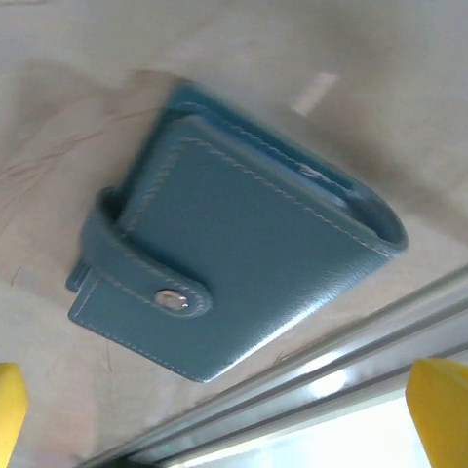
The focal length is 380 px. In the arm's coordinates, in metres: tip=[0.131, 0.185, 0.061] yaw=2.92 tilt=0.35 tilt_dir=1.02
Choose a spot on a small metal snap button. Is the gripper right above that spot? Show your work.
Small metal snap button: pixel (169, 300)
Going straight down, the gripper lands at: (225, 275)
Error right in the image ~ -0.017 m
Error up in the image ~ -0.010 m
Image right, in the arm's axes = (cos(yaw), sin(yaw)) = (cos(2.92), sin(2.92)) = (-0.976, 0.220)
Image up, in the arm's axes = (-sin(yaw), cos(yaw)) = (-0.220, -0.976)
Move = error right * image right + error up * image up = -0.017 * (-0.976, 0.220) + (-0.010) * (-0.220, -0.976) = (0.019, 0.006) m
New position = tip + move = (0.131, 0.185) + (0.019, 0.006) = (0.150, 0.191) m
Length of the move = sqrt(0.019**2 + 0.006**2) = 0.01992 m
Lined up (within 0.02 m)? 0.01992 < 0.02, so yes
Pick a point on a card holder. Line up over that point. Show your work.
Card holder: pixel (243, 262)
Going straight down, the gripper lands at: (225, 275)
Error right in the image ~ 0.005 m
Error up in the image ~ 0.006 m
Image right, in the arm's axes = (cos(yaw), sin(yaw)) = (cos(2.92), sin(2.92)) = (-0.976, 0.220)
Image up, in the arm's axes = (-sin(yaw), cos(yaw)) = (-0.220, -0.976)
Move = error right * image right + error up * image up = 0.005 * (-0.976, 0.220) + 0.006 * (-0.220, -0.976) = (-0.006, -0.005) m
New position = tip + move = (0.131, 0.185) + (-0.006, -0.005) = (0.125, 0.180) m
Length of the move = sqrt((-0.006)**2 + (-0.005)**2) = 0.008 m
Lined up before the move (within 0.02 m)? 0.008 < 0.02, so yes
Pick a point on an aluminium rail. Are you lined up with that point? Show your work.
Aluminium rail: pixel (339, 361)
Going straight down, the gripper lands at: (225, 275)
Error right in the image ~ 0.055 m
Error up in the image ~ -0.086 m
Image right, in the arm's axes = (cos(yaw), sin(yaw)) = (cos(2.92), sin(2.92)) = (-0.976, 0.220)
Image up, in the arm's axes = (-sin(yaw), cos(yaw)) = (-0.220, -0.976)
Move = error right * image right + error up * image up = 0.055 * (-0.976, 0.220) + (-0.086) * (-0.220, -0.976) = (-0.035, 0.096) m
New position = tip + move = (0.131, 0.185) + (-0.035, 0.096) = (0.096, 0.281) m
Length of the move = sqrt((-0.035)**2 + 0.096**2) = 0.102 m
Lined up (within 0.02 m)? 0.102 >= 0.02, so no
